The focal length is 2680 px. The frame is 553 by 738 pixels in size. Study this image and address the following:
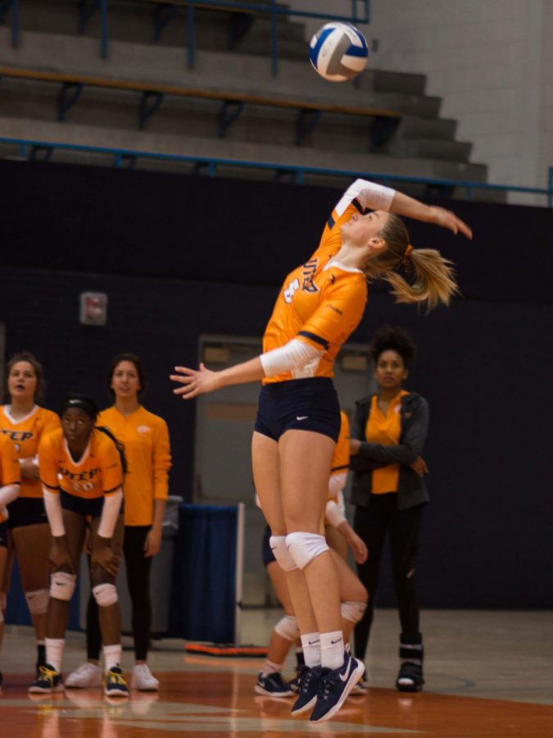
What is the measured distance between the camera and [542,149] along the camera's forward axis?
31388mm

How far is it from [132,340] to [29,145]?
219cm

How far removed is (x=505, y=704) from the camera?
14.3 meters

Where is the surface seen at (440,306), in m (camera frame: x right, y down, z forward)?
(1.68, -0.64, 27.47)

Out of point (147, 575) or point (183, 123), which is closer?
point (147, 575)

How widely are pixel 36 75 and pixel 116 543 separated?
1404 cm

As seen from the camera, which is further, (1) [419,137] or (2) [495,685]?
(1) [419,137]

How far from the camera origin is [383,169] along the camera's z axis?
31127 mm

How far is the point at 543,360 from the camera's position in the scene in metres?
28.1

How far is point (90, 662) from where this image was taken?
1558cm

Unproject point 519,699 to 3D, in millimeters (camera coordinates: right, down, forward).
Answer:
(1358, 1840, 14968)

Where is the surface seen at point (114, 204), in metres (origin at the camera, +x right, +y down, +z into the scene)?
(-1.51, -1.53, 25.00)

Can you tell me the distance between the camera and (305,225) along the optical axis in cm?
2634

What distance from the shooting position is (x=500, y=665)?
18.7m

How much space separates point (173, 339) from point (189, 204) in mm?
1291

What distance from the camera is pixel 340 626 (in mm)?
10576

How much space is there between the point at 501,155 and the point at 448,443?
595 cm

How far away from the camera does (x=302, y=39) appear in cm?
3365

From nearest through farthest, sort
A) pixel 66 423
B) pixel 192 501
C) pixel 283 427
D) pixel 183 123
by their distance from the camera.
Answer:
pixel 283 427
pixel 66 423
pixel 192 501
pixel 183 123

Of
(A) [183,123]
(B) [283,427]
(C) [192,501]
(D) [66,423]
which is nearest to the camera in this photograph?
(B) [283,427]

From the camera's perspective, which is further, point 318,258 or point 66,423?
point 66,423

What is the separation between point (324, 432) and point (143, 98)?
19.5 meters

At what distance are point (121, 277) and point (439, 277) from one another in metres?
13.8
